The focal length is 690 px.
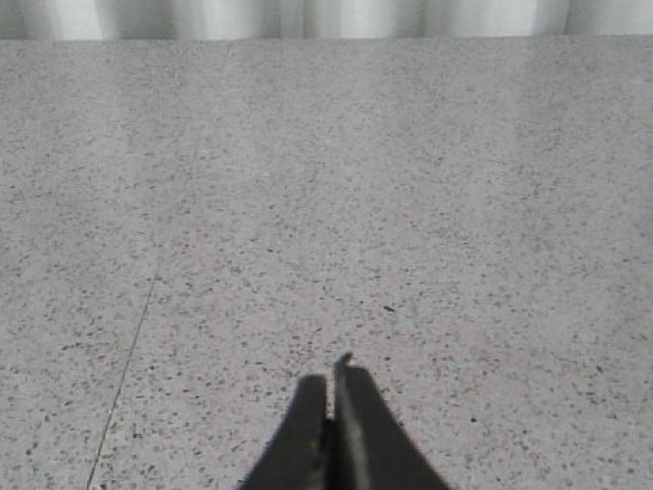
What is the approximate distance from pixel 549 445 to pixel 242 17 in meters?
0.47

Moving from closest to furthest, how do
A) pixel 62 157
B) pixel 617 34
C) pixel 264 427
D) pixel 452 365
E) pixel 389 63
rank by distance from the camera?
pixel 264 427 → pixel 452 365 → pixel 62 157 → pixel 389 63 → pixel 617 34

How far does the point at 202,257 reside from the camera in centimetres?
38.2

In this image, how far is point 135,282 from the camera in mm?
366

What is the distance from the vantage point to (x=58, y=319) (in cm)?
34.4

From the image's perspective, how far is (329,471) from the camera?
86mm

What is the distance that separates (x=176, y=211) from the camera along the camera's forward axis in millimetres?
416

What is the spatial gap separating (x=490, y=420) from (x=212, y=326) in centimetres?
13.7

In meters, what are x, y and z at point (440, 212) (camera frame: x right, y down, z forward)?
(0.068, -0.019, 0.414)

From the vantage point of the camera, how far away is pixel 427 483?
7.9cm

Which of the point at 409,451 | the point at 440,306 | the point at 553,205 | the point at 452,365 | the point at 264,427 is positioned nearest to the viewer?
the point at 409,451

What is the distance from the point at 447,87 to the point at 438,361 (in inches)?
11.39

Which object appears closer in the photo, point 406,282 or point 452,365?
point 452,365

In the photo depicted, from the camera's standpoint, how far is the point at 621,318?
1.124 ft

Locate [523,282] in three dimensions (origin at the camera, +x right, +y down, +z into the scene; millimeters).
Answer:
(103, 20, 363)

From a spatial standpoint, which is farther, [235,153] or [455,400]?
[235,153]

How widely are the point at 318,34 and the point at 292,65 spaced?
0.08 metres

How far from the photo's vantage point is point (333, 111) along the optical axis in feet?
1.70

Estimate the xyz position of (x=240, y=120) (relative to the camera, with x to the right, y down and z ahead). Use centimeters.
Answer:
(-6.3, -9.2, 50.6)

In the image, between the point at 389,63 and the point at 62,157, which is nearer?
the point at 62,157

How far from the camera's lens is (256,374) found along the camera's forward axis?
12.43 inches

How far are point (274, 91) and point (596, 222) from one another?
10.42 inches

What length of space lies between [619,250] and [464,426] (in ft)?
0.51
